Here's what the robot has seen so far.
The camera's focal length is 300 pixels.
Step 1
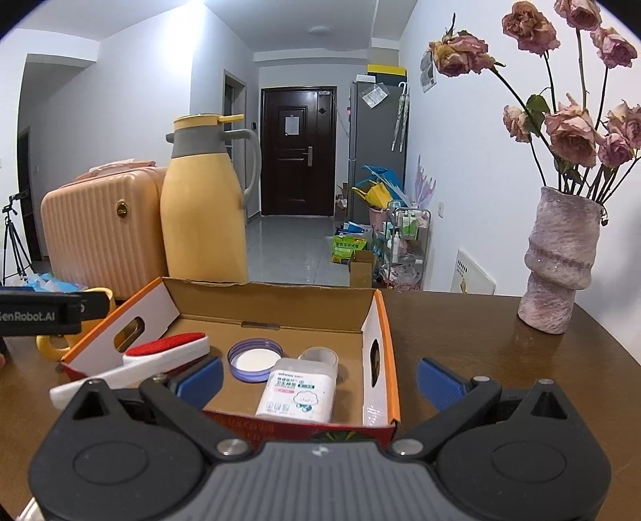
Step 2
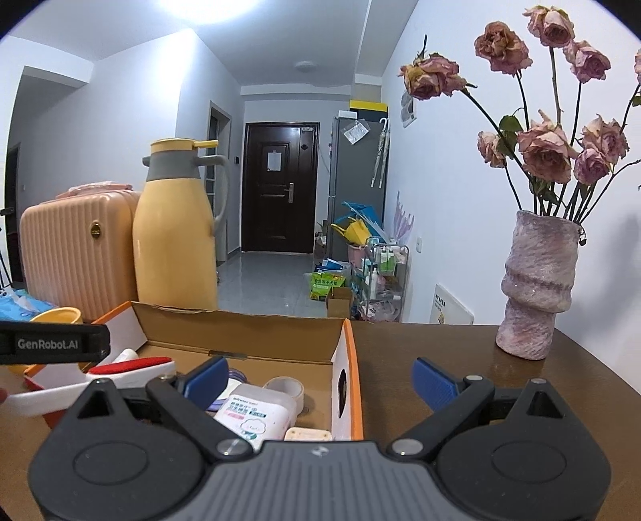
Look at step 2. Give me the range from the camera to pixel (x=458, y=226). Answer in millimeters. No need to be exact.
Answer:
I'd say 1190 millimeters.
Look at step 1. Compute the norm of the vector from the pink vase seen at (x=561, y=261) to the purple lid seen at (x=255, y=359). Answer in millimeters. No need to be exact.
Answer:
About 468 millimeters, straight-line.
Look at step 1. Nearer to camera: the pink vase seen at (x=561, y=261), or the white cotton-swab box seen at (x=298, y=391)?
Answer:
The white cotton-swab box, I think.
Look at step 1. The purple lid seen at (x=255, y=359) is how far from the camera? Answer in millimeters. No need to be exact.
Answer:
344 millimeters from the camera.
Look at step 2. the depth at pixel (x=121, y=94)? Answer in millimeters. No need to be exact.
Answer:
1990 millimeters or so.
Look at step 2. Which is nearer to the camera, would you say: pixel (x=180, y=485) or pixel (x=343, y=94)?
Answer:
Should be pixel (x=180, y=485).
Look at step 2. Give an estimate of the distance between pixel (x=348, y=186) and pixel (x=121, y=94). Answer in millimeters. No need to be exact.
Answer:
approx 2571 millimeters
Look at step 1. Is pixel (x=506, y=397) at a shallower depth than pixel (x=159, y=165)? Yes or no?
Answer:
Yes
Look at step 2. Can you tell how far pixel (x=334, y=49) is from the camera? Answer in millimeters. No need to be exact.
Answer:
The camera is 2528 millimeters from pixel (x=334, y=49).
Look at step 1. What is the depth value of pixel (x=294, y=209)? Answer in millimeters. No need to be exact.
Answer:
Somewhere near 4461 millimeters.
